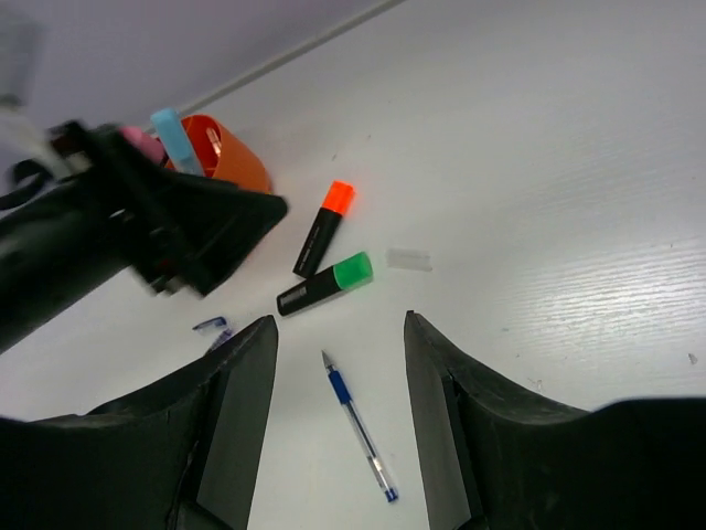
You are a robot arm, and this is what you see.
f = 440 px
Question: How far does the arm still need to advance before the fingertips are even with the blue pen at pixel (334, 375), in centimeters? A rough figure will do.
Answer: 9 cm

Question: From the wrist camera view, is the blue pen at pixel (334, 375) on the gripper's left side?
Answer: yes

